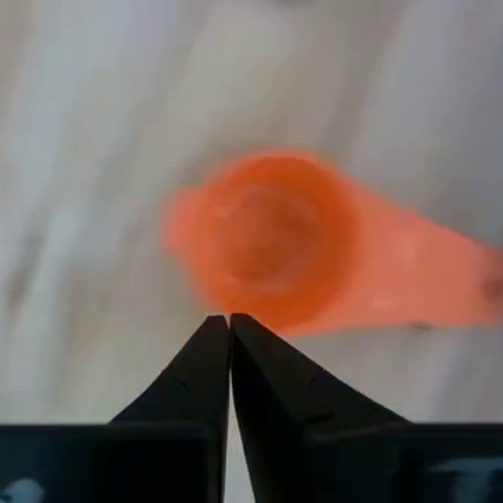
Could you tell me whether the orange measuring cup would fit into a gap 0.1 m wide? True or false?
true
How far is the orange measuring cup from me, looking through this camera, in m? Reply in plain English.
Relative to the camera, the orange measuring cup sits at a depth of 0.173 m.
Give the true size of the orange measuring cup along its longest axis. (Unit: m) Reply in plain English.
The longest visible dimension of the orange measuring cup is 0.136 m.
